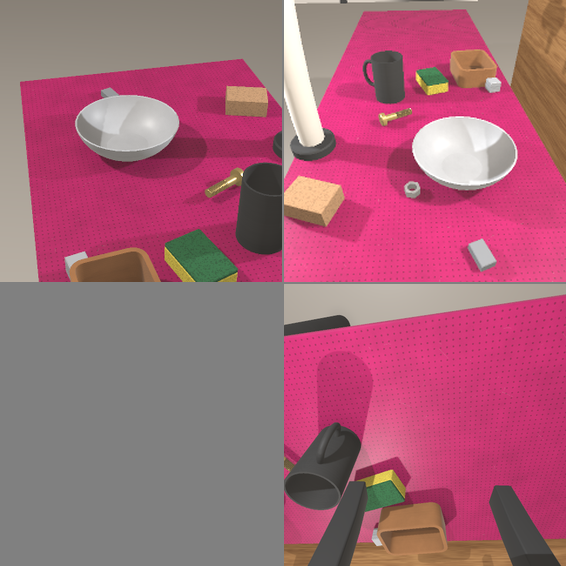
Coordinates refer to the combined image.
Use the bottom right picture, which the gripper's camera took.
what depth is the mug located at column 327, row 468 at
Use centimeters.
The distance from the camera to the mug located at column 327, row 468 is 26.1 cm.

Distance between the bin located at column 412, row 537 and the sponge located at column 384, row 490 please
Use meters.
Measured point to point, the bin located at column 412, row 537 and the sponge located at column 384, row 490 are 0.198 m apart.

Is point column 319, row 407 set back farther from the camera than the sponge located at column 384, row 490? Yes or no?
No

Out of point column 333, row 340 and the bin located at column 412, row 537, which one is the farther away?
Of point column 333, row 340 and the bin located at column 412, row 537, the camera is farther from the bin located at column 412, row 537.

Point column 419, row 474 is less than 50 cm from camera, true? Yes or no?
Yes

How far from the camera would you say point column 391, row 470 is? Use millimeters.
Point column 391, row 470 appears at a camera distance of 393 mm.

